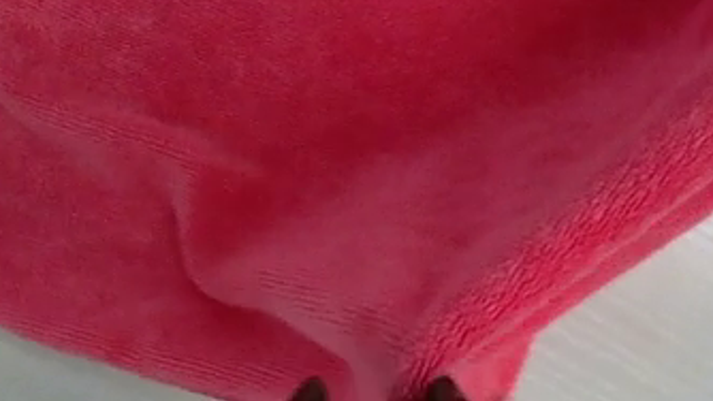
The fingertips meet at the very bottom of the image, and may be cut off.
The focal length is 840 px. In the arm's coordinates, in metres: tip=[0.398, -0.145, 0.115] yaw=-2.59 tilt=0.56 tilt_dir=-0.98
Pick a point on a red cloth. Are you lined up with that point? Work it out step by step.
Red cloth: at (246, 86)
Where the gripper would land: (374, 395)
Gap right in the image ≈ -0.038 m
Gap up in the image ≈ 0.047 m
Image right, in the arm's axes = (cos(yaw), sin(yaw)) = (cos(-2.59), sin(-2.59)) = (-0.852, -0.524)
Image up, in the arm's axes = (-sin(yaw), cos(yaw)) = (0.524, -0.852)
Move = gap right · image right + gap up · image up = -0.038 · (-0.852, -0.524) + 0.047 · (0.524, -0.852) = (0.057, -0.020) m
Target = tip + move = (0.398, -0.145) + (0.057, -0.020) = (0.455, -0.165) m
Length of the move = √(0.057² + (-0.020)²) = 0.060 m
Lined up (within 0.02 m)? 0.060 ≥ 0.02, so no
